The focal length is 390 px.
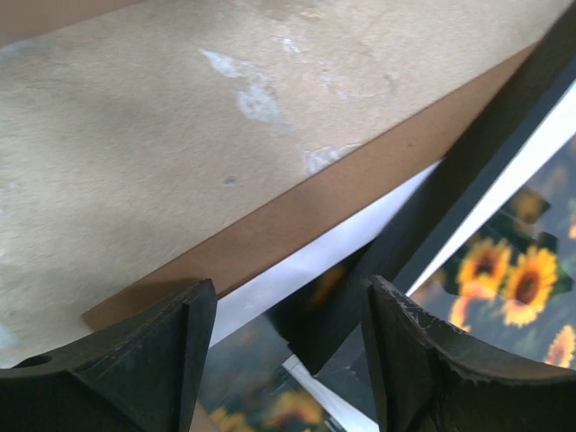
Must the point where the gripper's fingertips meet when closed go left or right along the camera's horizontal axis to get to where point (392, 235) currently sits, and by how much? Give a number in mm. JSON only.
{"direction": "right", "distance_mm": 48}

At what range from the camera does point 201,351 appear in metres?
0.13

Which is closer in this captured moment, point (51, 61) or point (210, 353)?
point (51, 61)

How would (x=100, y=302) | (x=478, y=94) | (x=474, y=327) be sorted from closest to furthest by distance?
(x=100, y=302) < (x=478, y=94) < (x=474, y=327)

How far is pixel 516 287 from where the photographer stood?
0.24 metres

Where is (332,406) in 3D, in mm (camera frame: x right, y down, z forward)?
(23, 99, 198)

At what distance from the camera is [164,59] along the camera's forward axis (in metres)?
0.13

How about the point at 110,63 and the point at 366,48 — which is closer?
the point at 110,63

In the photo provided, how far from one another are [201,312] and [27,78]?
88 mm

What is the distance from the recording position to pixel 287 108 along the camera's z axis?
15.1cm

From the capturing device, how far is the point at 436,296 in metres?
0.21

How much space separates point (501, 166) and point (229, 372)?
151 mm

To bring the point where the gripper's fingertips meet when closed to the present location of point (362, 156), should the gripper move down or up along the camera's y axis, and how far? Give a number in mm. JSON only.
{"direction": "up", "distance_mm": 53}

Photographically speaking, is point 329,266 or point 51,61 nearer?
point 51,61

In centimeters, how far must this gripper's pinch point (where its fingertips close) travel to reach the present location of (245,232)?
2.7

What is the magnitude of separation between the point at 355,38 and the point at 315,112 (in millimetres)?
34

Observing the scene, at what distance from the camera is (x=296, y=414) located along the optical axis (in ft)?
0.62

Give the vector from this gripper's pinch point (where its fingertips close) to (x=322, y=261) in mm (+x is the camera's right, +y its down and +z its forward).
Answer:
(16, -6, 25)

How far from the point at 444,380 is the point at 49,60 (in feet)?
0.44

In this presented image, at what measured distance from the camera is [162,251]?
0.14 metres

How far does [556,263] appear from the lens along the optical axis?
0.25m

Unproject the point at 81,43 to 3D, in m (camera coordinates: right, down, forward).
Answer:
(-0.062, -0.052, 0.120)

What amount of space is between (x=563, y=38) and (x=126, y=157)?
0.698 ft

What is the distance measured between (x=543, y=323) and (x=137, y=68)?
29.6cm

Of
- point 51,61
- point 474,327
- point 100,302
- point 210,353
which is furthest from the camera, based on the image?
point 474,327

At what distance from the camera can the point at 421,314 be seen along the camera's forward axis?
10.1 cm

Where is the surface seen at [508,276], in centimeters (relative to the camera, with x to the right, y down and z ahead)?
(13.8, 3.8, 23.3)
